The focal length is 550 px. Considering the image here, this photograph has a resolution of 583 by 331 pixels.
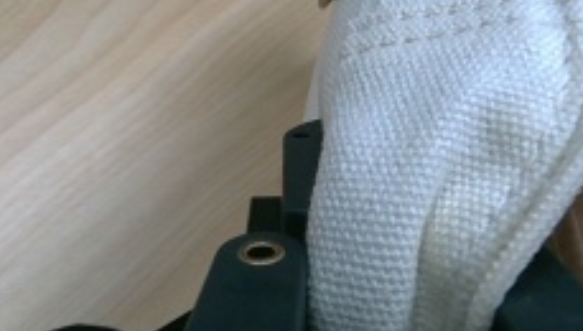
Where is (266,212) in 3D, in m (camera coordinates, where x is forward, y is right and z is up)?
(0.098, -0.004, -0.008)

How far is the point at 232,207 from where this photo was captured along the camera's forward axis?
0.213 m

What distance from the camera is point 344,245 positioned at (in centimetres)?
7.6

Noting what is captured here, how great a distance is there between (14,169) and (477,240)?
173mm

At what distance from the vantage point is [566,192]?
0.070 meters

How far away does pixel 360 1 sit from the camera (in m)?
0.089

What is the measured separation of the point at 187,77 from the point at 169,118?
0.085 feet

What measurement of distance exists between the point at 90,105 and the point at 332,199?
0.169 m

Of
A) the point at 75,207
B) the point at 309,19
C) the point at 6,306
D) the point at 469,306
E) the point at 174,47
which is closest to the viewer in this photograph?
the point at 469,306

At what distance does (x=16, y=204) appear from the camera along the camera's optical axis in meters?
0.188

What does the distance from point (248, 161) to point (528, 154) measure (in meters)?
0.165

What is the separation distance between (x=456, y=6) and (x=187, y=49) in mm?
192

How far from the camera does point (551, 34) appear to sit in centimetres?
7.7

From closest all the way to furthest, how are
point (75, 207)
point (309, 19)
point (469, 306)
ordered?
point (469, 306) < point (75, 207) < point (309, 19)

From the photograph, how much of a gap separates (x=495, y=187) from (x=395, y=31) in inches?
1.12

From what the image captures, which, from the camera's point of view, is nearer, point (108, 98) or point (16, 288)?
point (16, 288)

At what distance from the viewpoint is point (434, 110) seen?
76 mm

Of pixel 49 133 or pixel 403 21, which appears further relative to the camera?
pixel 49 133

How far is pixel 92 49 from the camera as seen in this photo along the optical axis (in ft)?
0.786

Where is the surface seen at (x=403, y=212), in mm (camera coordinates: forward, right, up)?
(74, 15, -6)

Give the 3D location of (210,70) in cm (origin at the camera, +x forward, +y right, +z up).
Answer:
(25.4, -3.7, 4.3)

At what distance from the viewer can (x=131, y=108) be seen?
227 millimetres
